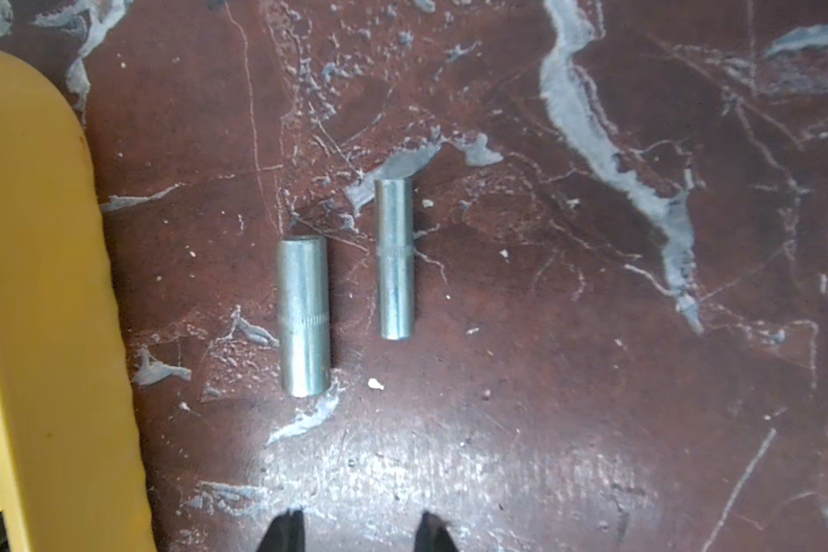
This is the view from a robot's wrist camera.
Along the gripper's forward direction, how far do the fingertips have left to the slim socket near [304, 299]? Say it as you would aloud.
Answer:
Seventy-two millimetres
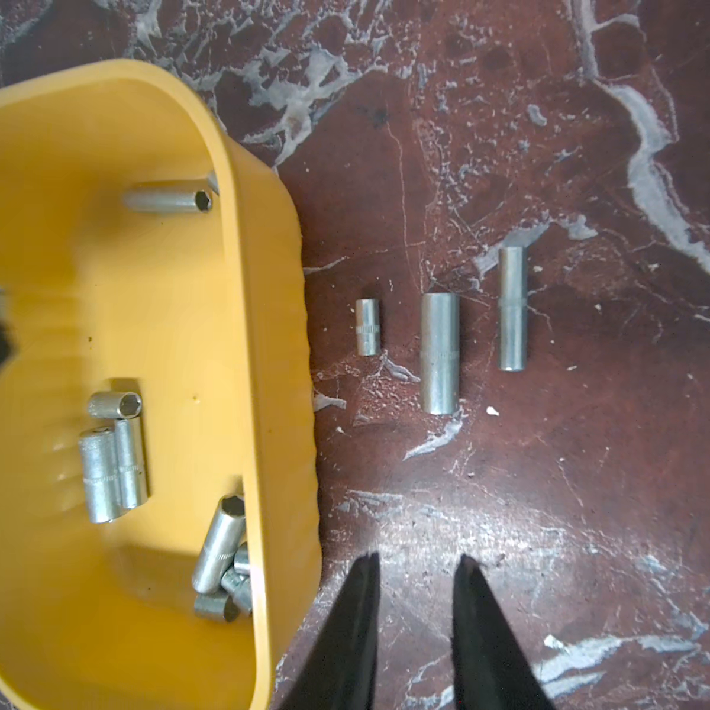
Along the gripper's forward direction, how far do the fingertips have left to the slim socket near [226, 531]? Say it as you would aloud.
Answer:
Seventy-eight millimetres
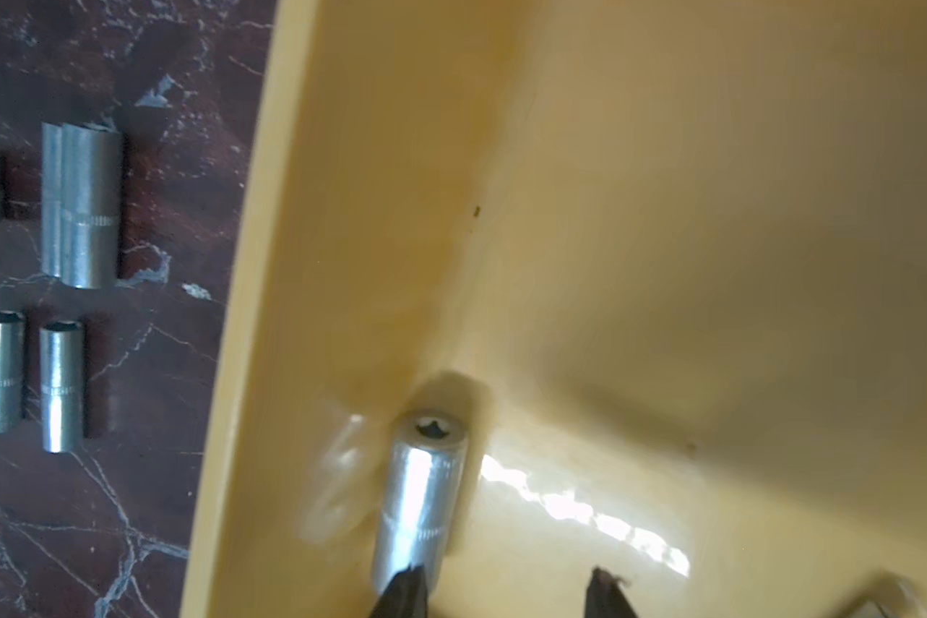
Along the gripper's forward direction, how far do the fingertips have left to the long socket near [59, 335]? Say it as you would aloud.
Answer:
Eighty-six millimetres
